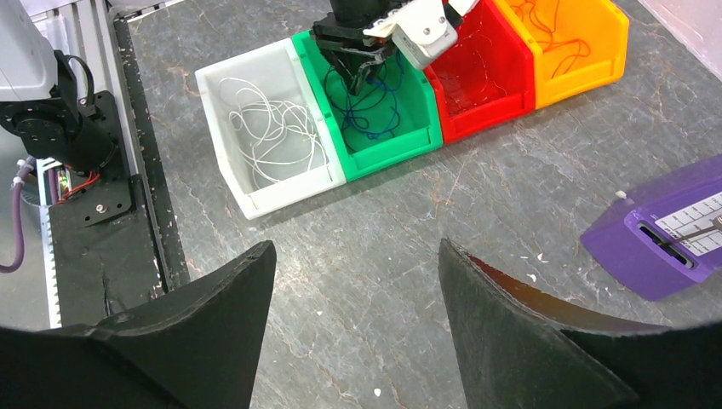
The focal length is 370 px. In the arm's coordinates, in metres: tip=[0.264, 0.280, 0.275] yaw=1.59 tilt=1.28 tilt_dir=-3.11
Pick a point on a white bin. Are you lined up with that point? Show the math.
White bin: pixel (266, 191)
Where the gripper would land if lowered straight down: (369, 316)
Gap right in the image: about -0.111 m
Gap up in the image: about 0.129 m
Image right, in the arm's axes = (cos(yaw), sin(yaw)) = (cos(1.59), sin(1.59)) = (-0.019, 1.000)
Image up, in the arm's axes = (-sin(yaw), cos(yaw)) = (-1.000, -0.019)
Move = gap right * image right + gap up * image up = -0.111 * (-0.019, 1.000) + 0.129 * (-1.000, -0.019) = (-0.127, -0.113) m
Target = tip + move = (0.264, 0.280) + (-0.127, -0.113) = (0.137, 0.167) m
Distance to move = sqrt((-0.127)^2 + (-0.113)^2) = 0.170 m
Lined up (within 0.02 m)? 0.170 >= 0.02, so no
